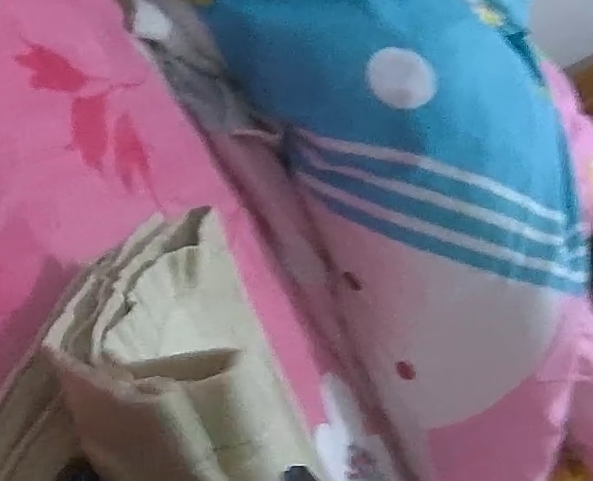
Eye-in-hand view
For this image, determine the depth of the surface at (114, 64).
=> 18.0 inches
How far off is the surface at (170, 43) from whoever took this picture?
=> 23.4 inches
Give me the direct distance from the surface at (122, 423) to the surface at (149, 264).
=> 3.5 inches
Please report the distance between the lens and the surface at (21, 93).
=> 11.5 inches
